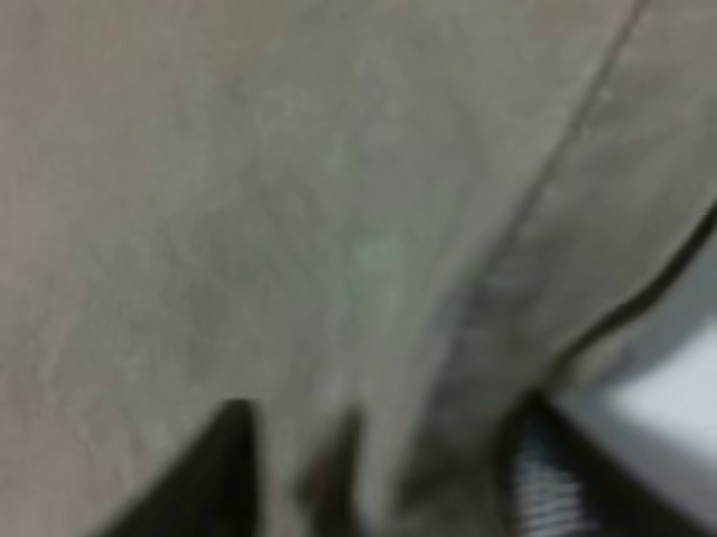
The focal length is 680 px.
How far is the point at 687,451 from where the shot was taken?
0.117 meters

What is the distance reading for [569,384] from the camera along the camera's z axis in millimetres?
121

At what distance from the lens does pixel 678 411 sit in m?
0.118

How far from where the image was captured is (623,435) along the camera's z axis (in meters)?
0.120

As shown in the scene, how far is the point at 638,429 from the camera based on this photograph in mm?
119

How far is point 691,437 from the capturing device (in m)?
0.117

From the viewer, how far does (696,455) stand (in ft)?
0.382
